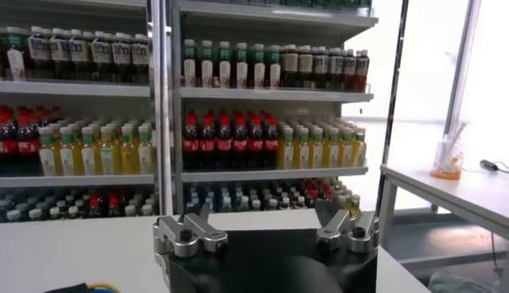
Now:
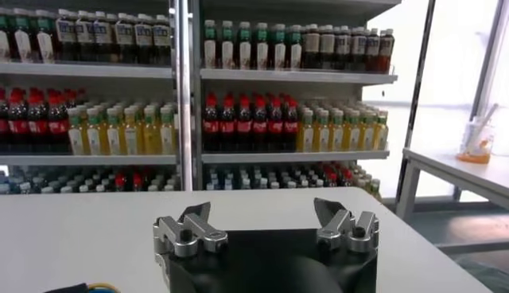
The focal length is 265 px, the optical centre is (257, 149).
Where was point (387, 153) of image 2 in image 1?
[366, 169]
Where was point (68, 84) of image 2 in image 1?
[42, 101]
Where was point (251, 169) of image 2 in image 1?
[233, 187]
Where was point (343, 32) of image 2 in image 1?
[321, 52]
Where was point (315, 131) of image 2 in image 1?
[295, 149]
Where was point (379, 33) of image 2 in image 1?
[355, 54]
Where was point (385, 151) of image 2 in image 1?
[364, 167]
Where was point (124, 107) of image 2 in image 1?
[100, 125]
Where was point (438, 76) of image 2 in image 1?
[413, 93]
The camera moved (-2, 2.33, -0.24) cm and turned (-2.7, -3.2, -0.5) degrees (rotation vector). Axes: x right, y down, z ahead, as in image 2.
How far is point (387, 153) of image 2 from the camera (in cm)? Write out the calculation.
Same point in image 1: (366, 169)
Lens distortion: small
Corrected for the turn = (366, 169) rotated by (2.7, 3.2, 0.5) degrees = (383, 158)
Parallax in y = 158 - 153 = 5 px, too small to triangulate
Depth by eye ~ 124.9 cm
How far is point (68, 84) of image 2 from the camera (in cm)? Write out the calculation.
Same point in image 1: (42, 101)
Lens distortion: small
Corrected for the turn = (42, 101) rotated by (2.7, 3.2, 0.5) degrees = (64, 89)
Parallax in y = 89 - 84 = 5 px, too small to triangulate
Depth by eye ~ 130.5 cm
